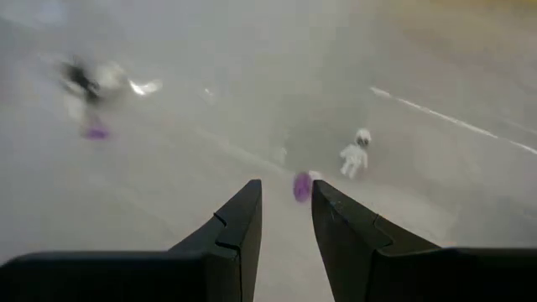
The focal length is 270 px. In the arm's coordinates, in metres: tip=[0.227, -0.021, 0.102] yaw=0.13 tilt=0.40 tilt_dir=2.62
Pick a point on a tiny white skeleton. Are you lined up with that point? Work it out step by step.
Tiny white skeleton: pixel (353, 153)
Where the gripper would land: (326, 157)
Gap right in the image ≈ 0.020 m
Gap up in the image ≈ 0.003 m
Image right, in the arm's axes = (cos(yaw), sin(yaw)) = (cos(0.13), sin(0.13)) = (0.992, 0.130)
Image up, in the arm's axes = (-sin(yaw), cos(yaw)) = (-0.130, 0.992)
Move = gap right × image right + gap up × image up = 0.020 × (0.992, 0.130) + 0.003 × (-0.130, 0.992) = (0.019, 0.006) m
New position = tip + move = (0.227, -0.021) + (0.019, 0.006) = (0.246, -0.015) m
Length of the move = √(0.019² + 0.006²) = 0.01992 m
Lined up (within 0.02 m)? 0.01992 < 0.02, so yes
